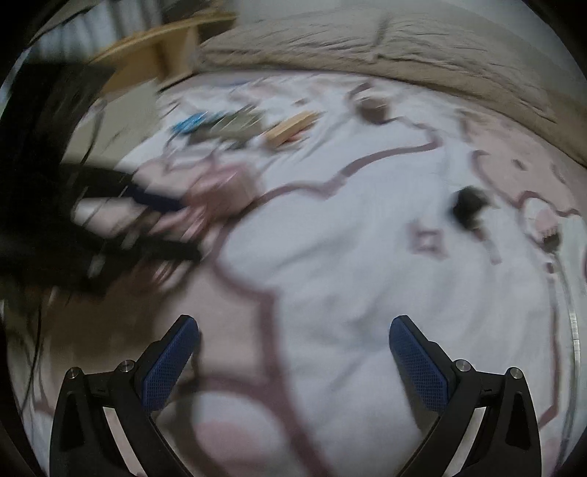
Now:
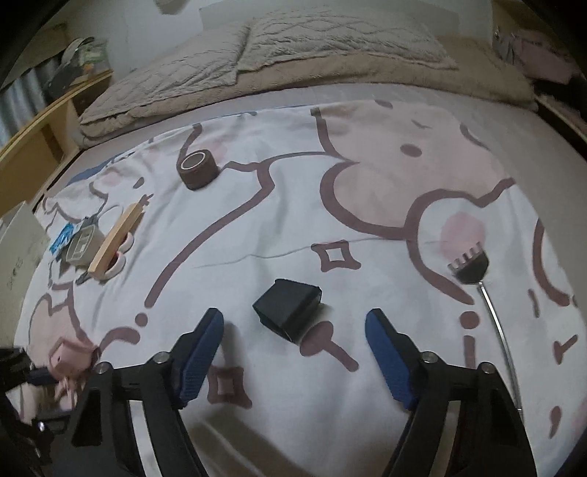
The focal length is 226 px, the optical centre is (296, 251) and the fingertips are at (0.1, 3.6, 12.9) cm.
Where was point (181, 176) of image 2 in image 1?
[359, 109]
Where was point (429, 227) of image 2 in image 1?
[530, 209]
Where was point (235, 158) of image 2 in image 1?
[405, 116]
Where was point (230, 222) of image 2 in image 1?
[412, 152]
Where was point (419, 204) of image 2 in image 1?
[525, 195]
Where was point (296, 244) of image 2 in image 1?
[460, 181]
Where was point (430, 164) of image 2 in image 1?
[532, 177]
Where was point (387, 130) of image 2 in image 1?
[507, 146]
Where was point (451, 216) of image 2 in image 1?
[542, 210]
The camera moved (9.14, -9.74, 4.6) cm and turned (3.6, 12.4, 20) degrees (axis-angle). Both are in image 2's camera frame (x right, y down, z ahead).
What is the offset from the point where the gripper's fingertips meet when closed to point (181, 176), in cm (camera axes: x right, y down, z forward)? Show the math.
Match in image 1: (359, 109)
Lens distortion: too large to triangulate
Depth by eye ≈ 21.0 cm
Right of the camera ≈ -12.2 cm
Down from the camera ≈ -8.1 cm
Offset = (right, down, depth) − fingertips = (-12.2, -8.1, 21.0) − (0.1, 3.6, 12.9) = (-12.3, -11.7, 8.1) cm
Between the fingers? no
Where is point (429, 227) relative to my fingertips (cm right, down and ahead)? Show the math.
Match in image 1: (530, 209)
Lens distortion: too large to triangulate
Depth by eye ≈ 14.8 cm
Right of the camera ≈ 10.0 cm
Down from the camera ≈ -1.8 cm
Offset = (right, down, depth) − fingertips = (10.0, -1.8, 14.8) − (0.1, 3.6, 12.9) = (9.9, -5.4, 1.9) cm
Between the fingers? no
